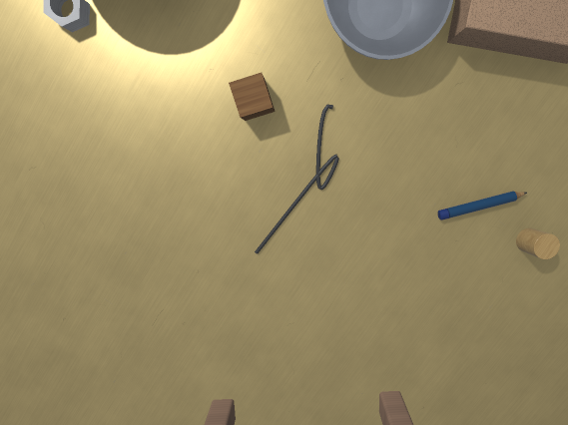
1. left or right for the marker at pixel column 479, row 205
Right
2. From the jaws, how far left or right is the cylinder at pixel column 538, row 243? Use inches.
Right: 9.7 inches
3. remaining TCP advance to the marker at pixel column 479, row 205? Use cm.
25.6 centimeters
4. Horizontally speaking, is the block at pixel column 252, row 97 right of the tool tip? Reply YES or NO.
NO
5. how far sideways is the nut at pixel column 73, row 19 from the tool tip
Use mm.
Left: 210 millimeters
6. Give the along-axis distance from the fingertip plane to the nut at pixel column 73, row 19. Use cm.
26.1 centimeters
